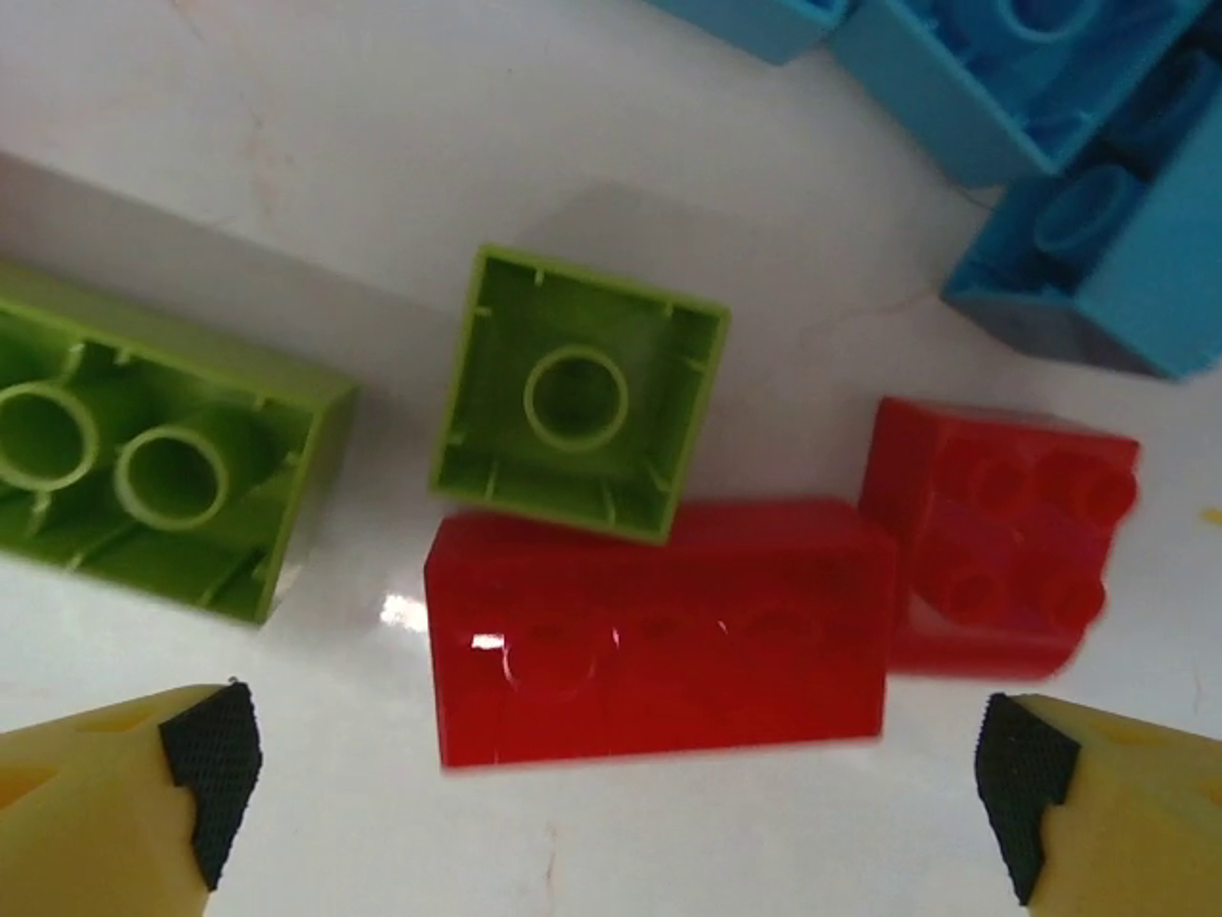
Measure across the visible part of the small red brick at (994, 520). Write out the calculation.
Real size ≈ 4.0 cm
Opposite edges: (970, 675), (1011, 418)
Size in pixels = √((1011 - 970)² + (675 - 418)²) = 260 px
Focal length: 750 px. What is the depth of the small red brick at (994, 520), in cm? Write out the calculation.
Depth = focal length · real size / size in pixels = 750 · 4.0 / 260 = 11.5 cm
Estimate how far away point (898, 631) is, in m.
0.109
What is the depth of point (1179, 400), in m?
0.125
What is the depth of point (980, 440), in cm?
10.4
